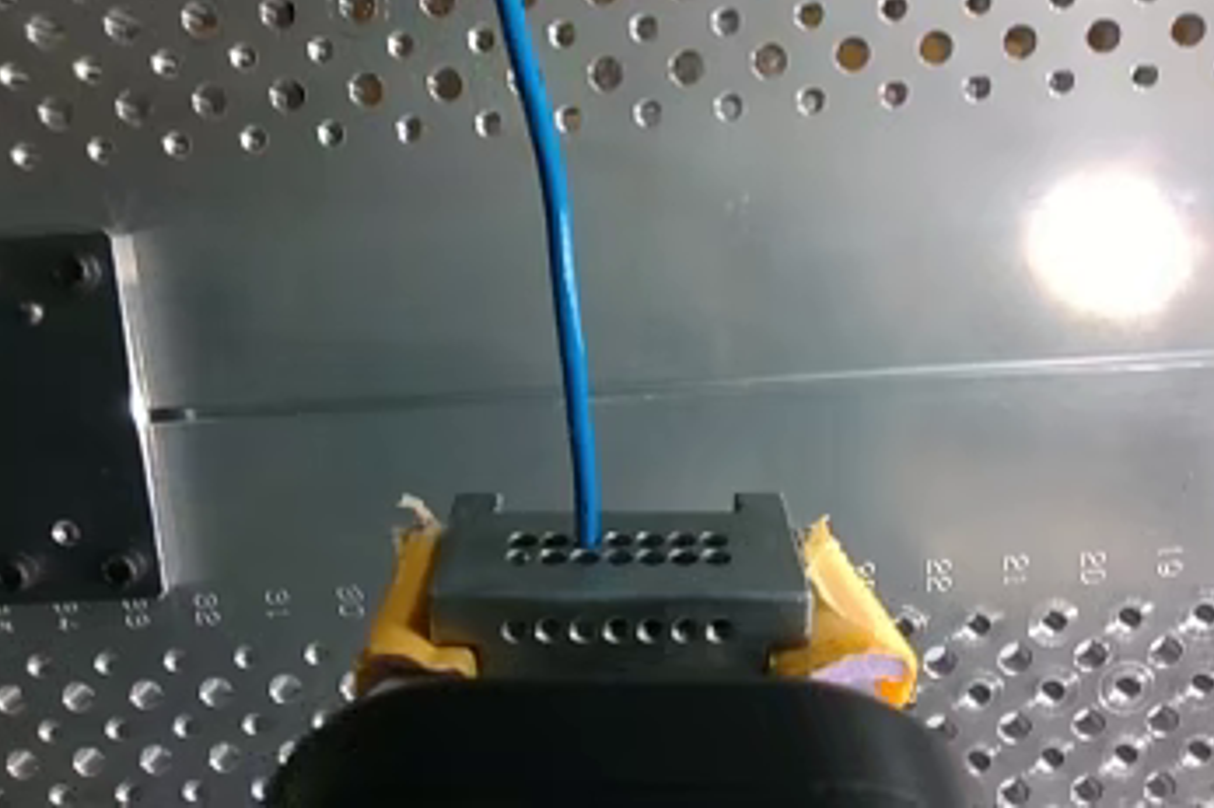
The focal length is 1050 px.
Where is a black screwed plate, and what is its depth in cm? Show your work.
Pixel: (26, 424)
Opposite edges: (23, 240), (63, 598)
Apparent size = sqrt((63 - 23)^2 + (598 - 240)^2) = 360 px
Actual size: about 9.6 cm
Distance = focal length * actual size / apparent size = 1050 * 9.6 / 360 = 28.0 cm
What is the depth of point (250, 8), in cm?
26.2
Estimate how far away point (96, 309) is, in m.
0.274
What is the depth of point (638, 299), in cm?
27.2
